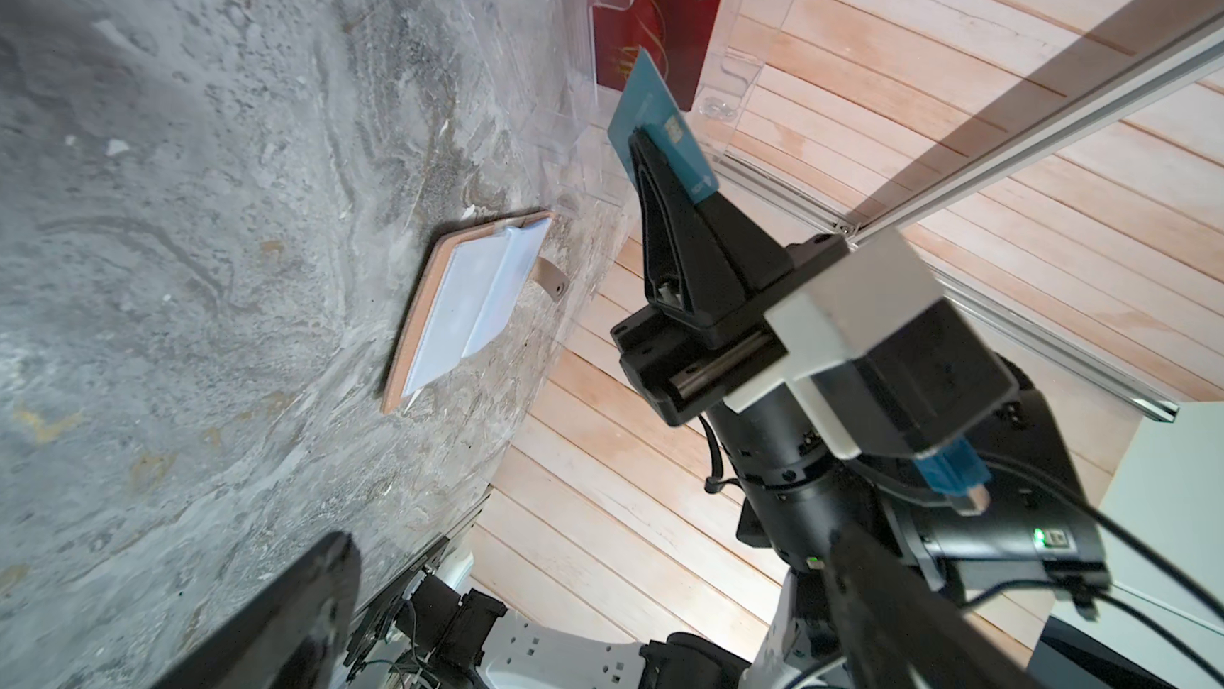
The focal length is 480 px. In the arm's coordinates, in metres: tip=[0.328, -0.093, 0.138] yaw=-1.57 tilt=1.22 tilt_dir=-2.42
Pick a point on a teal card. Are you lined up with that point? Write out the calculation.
Teal card: at (659, 123)
Going straight down, the gripper lands at: (147, 257)
Error right in the image: about 0.131 m
Error up in the image: about -0.059 m, ignoring height (the point only appears above the landing spot because of the viewpoint)
Image right, in the arm's axes = (cos(yaw), sin(yaw)) = (cos(-1.57), sin(-1.57)) = (0.001, -1.000)
Image up, in the arm's axes = (-sin(yaw), cos(yaw)) = (1.000, 0.001)
Move = error right * image right + error up * image up = 0.131 * (0.001, -1.000) + (-0.059) * (1.000, 0.001) = (-0.059, -0.131) m
Target = tip + move = (0.328, -0.093) + (-0.059, -0.131) = (0.269, -0.224) m
Length of the move = sqrt((-0.059)^2 + (-0.131)^2) = 0.144 m
Lined up (within 0.02 m)? 0.144 >= 0.02, so no
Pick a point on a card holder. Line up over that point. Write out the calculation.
Card holder: at (468, 304)
Going straight down, the gripper lands at: (147, 257)
Error right in the image: about 0.046 m
Error up in the image: about -0.169 m
Image right, in the arm's axes = (cos(yaw), sin(yaw)) = (cos(-1.57), sin(-1.57)) = (0.001, -1.000)
Image up, in the arm's axes = (-sin(yaw), cos(yaw)) = (1.000, 0.001)
Move = error right * image right + error up * image up = 0.046 * (0.001, -1.000) + (-0.169) * (1.000, 0.001) = (-0.169, -0.046) m
Target = tip + move = (0.328, -0.093) + (-0.169, -0.046) = (0.159, -0.139) m
Length of the move = sqrt((-0.169)^2 + (-0.046)^2) = 0.175 m
Lined up already (within 0.02 m)? 0.175 >= 0.02, so no
